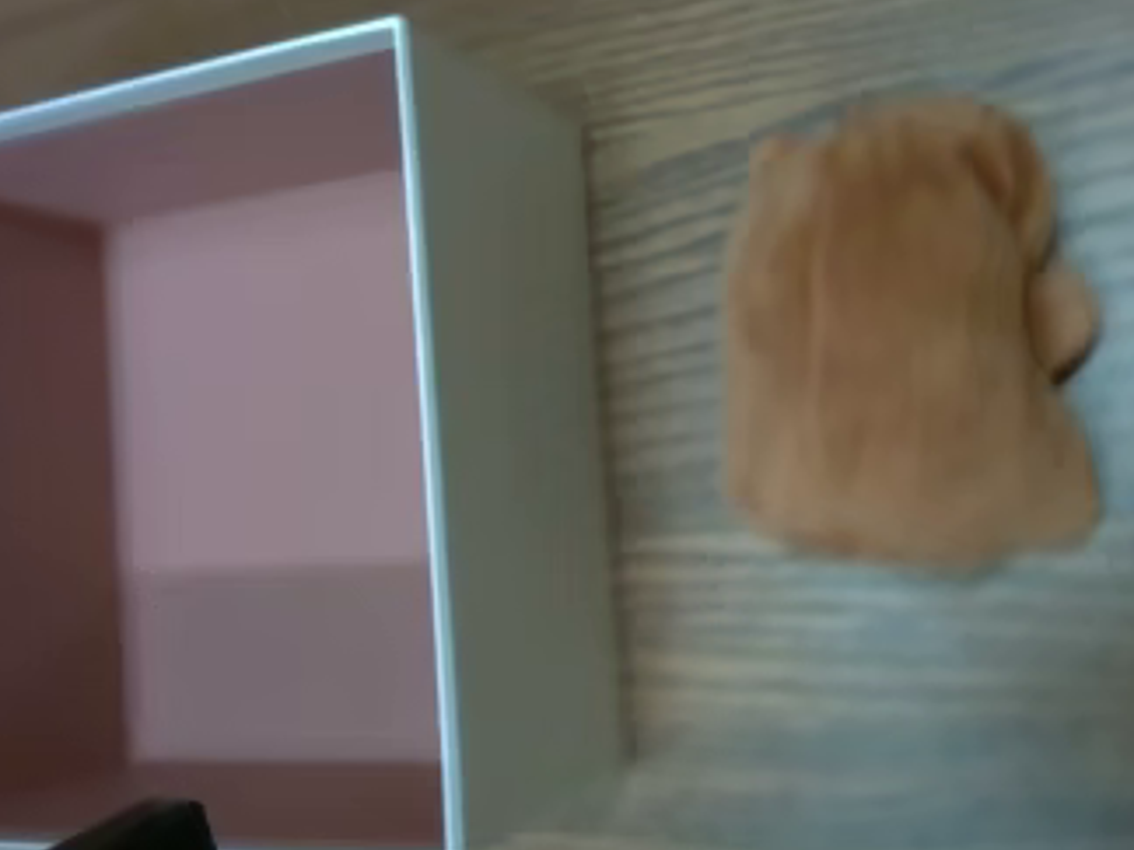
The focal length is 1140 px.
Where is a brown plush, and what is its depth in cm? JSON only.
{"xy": [908, 313], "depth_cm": 22.5}
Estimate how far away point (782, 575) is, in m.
0.32
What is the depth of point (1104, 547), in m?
0.29
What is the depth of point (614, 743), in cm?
32.3
